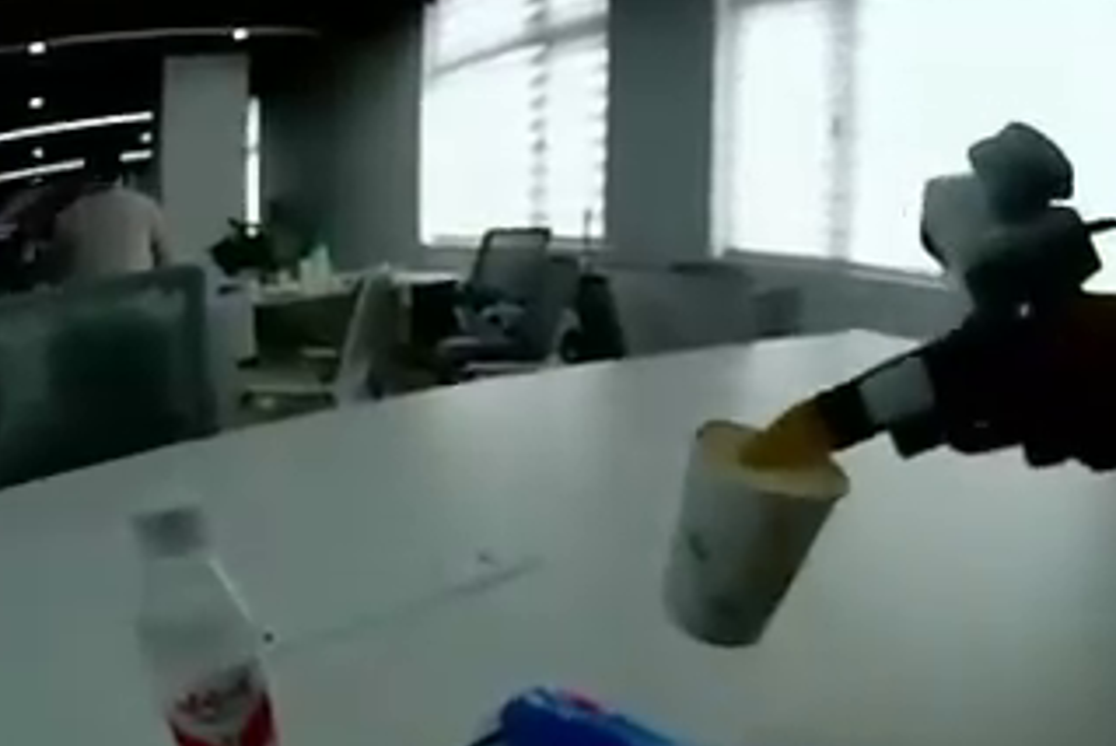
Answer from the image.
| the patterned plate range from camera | Can't see any patterned plate |
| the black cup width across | Not in view |
